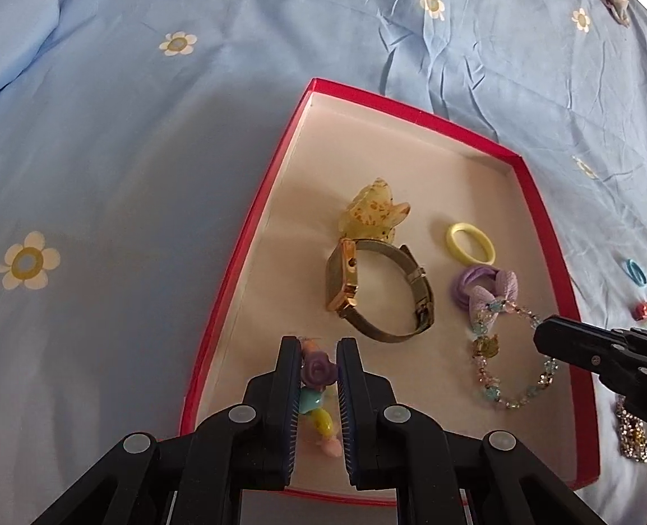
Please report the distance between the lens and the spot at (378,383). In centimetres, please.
9.4 centimeters
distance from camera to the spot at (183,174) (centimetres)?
22.6 centimeters
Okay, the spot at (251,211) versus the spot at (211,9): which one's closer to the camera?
The spot at (251,211)
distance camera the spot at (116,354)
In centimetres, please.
14.8 centimeters
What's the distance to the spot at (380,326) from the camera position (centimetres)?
17.5 centimeters
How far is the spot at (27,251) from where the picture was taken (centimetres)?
16.4 centimeters
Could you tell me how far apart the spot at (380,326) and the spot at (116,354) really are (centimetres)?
13.7 centimeters
